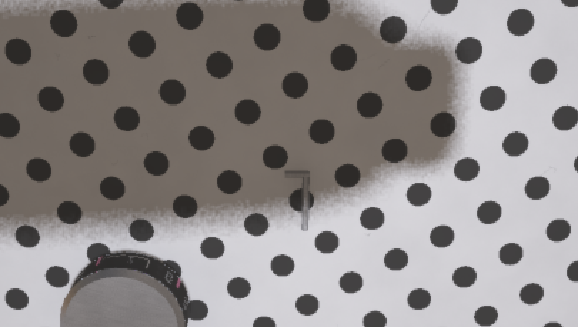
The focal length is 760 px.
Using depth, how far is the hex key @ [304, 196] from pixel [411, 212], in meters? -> Around 0.075 meters.
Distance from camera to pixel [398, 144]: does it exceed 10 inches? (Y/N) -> Y
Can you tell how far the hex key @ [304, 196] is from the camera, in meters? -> The hex key @ [304, 196] sits about 0.515 meters away.
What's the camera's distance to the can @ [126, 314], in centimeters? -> Roughly 50.9 centimeters from the viewpoint.
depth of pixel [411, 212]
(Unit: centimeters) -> Maybe 52.3 centimeters.
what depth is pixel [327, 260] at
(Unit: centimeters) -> It's 53.4 centimeters away.
